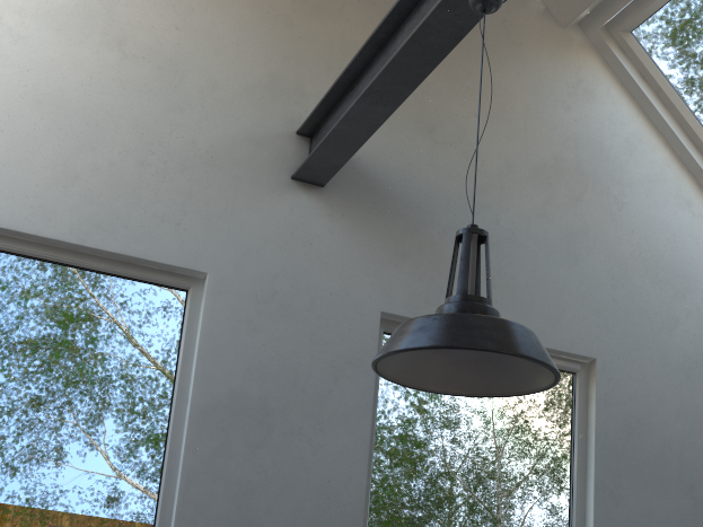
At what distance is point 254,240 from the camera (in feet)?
12.2

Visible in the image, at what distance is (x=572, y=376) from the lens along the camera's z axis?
13.7 ft

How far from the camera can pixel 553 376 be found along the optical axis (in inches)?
89.8

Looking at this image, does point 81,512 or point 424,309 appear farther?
point 424,309

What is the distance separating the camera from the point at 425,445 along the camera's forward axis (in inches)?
150

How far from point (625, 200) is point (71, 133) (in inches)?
94.3

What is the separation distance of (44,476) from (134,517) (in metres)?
0.34

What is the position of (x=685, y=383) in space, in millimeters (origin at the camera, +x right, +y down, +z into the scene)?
(1426, 517, 4286)

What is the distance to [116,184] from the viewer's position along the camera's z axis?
358cm

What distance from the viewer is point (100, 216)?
139 inches

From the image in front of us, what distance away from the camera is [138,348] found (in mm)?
3516

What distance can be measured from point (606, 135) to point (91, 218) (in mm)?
2341

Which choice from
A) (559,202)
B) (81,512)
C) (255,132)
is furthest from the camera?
(559,202)

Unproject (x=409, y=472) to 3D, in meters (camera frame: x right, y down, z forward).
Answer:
(0.21, 0.80, 3.75)

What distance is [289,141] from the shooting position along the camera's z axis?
154 inches

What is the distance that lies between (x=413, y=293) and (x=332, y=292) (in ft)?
1.13

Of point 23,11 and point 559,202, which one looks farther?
point 559,202

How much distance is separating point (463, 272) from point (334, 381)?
1453 millimetres

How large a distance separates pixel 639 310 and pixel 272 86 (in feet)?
5.97

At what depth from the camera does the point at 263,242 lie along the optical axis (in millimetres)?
3732

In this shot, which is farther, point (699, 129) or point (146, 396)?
point (699, 129)

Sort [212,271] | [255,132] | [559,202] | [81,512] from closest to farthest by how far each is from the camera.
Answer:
[81,512] → [212,271] → [255,132] → [559,202]

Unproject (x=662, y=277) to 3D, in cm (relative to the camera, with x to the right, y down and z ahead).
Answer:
(136, 6, 441)
